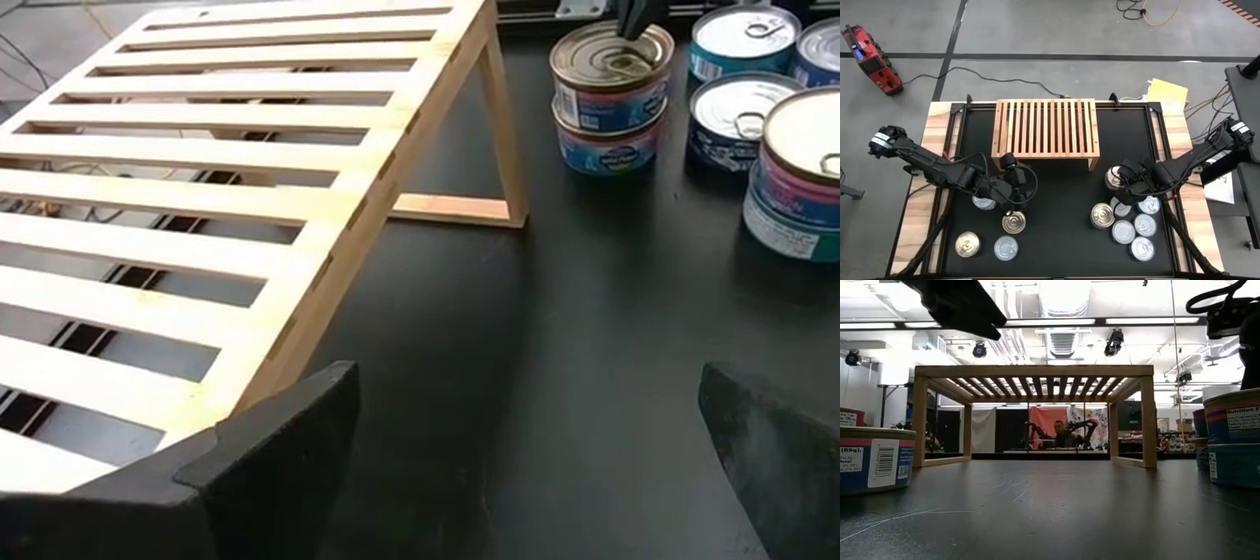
### Please say if the taller teal-labelled can @ (833, 166) is on the left or right of the tool.
A: right
B: left
A

### What advance is still needed to bring the fingertips level with the taller teal-labelled can @ (833, 166)?
A: 9.9cm
B: 2.6cm
C: 5.1cm
D: 19.5cm
D

### quick one: wrist camera frame, up or down for the fingers to point at the taller teal-labelled can @ (833, 166)
A: down
B: up
B

